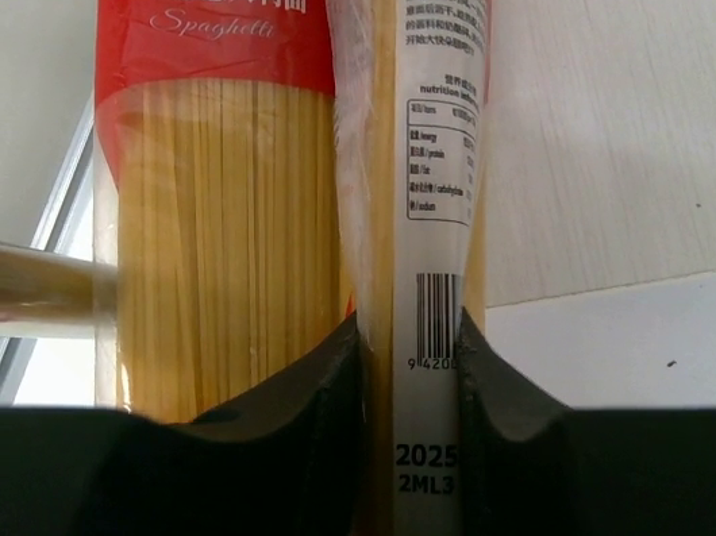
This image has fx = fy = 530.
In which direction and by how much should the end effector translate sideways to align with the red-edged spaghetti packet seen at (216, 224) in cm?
left: 5.9 centimetres
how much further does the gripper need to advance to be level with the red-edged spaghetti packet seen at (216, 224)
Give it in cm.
around 2.6 centimetres
